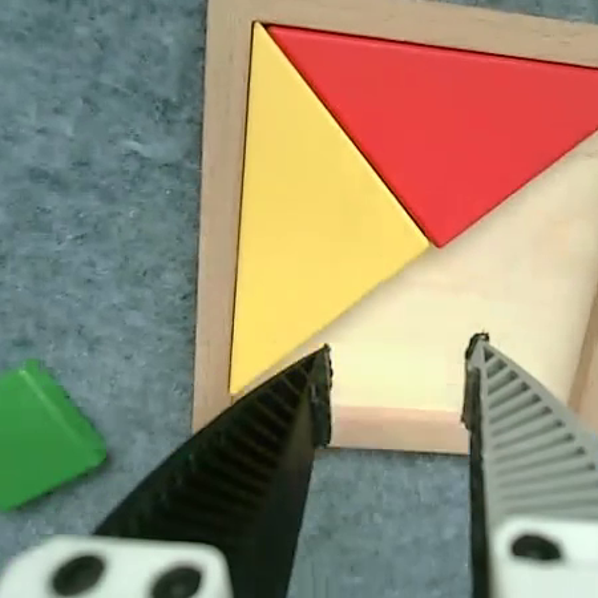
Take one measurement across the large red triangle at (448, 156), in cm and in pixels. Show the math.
Physical size ≈ 4.8 cm
Edges: (437, 243), (463, 51)
Size in pixels = sqrt((463 - 437)^2 + (243 - 51)^2) = 194 px
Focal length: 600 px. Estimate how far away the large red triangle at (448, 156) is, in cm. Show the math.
Distance = focal length * physical size / size in pixels = 600 * 4.8 / 194 = 14.8 cm
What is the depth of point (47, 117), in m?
0.152
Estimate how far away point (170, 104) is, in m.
0.153
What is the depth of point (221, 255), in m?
0.158
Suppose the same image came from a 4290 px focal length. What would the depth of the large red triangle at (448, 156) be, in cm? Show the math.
Distance = focal length * physical size / size in pixels = 4290 * 4.8 / 194 = 106.1 cm
